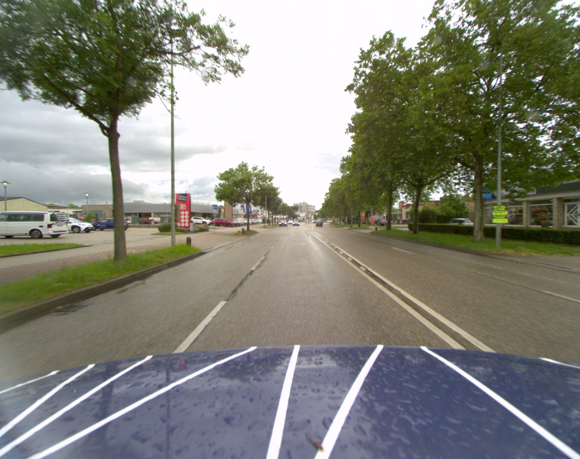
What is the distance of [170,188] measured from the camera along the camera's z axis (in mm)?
11542

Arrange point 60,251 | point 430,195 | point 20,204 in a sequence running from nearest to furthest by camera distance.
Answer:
point 60,251
point 430,195
point 20,204

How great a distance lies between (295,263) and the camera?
949 centimetres

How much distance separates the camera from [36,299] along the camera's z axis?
16.8 ft

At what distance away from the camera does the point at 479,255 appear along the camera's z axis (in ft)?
38.2

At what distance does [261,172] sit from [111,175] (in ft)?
70.6

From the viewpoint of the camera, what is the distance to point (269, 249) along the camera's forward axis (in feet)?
47.7

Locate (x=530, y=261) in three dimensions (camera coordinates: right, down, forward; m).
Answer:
(10.04, 1.32, 9.97)

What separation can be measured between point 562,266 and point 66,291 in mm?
15383

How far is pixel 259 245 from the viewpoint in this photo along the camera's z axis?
1697 centimetres

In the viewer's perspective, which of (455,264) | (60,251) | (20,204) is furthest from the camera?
(20,204)

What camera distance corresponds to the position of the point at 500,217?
11.6 m

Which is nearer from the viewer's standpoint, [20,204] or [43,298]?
[43,298]

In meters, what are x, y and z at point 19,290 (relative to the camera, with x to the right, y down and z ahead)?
(-5.87, 1.31, 5.60)

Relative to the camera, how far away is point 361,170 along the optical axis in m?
20.0

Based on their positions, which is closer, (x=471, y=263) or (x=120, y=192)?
(x=120, y=192)

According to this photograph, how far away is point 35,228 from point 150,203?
30206 millimetres

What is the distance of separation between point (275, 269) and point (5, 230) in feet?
71.2

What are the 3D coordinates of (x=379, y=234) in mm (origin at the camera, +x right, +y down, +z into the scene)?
(10148, 550, 27442)

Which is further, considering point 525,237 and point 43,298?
point 525,237

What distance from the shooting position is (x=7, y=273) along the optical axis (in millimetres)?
7814

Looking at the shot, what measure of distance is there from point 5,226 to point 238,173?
19.7m

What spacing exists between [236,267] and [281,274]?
84.5 inches
